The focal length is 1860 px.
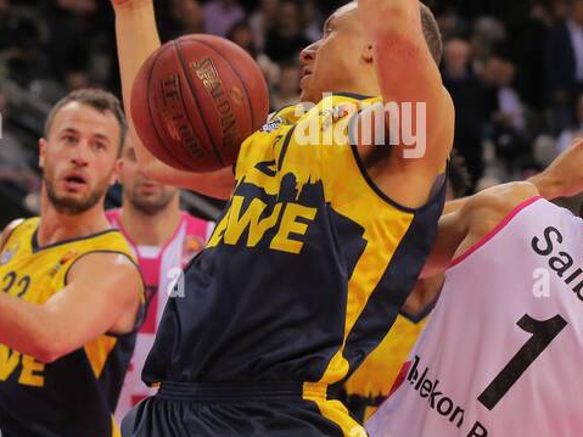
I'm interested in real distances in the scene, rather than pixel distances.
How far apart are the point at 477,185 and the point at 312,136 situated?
29.7 feet

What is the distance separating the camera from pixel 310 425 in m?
3.98

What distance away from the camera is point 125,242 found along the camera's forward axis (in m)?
5.44

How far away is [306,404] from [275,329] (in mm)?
176

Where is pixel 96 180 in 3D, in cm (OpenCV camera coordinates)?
(-58, -11, 554)

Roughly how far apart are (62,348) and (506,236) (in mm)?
1263

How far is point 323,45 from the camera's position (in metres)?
4.34

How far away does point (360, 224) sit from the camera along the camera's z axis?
4.05m

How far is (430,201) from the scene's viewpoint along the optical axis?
4132 mm

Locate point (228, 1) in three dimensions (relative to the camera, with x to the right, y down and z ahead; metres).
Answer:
(-0.52, -1.78, 15.24)

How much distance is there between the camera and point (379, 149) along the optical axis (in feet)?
13.2

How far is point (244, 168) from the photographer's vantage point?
4.23 metres

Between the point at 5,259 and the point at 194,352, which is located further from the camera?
the point at 5,259

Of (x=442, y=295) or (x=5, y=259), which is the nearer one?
(x=442, y=295)

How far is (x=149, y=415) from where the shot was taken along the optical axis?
4.08m

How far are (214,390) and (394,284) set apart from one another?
47 centimetres

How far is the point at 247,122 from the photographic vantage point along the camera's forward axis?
4.64m

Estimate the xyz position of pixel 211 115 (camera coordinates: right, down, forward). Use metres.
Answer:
(-0.20, -0.26, 4.58)

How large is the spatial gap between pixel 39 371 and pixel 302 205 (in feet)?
5.49

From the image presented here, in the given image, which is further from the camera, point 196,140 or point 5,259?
point 5,259

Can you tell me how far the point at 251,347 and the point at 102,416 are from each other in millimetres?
1732
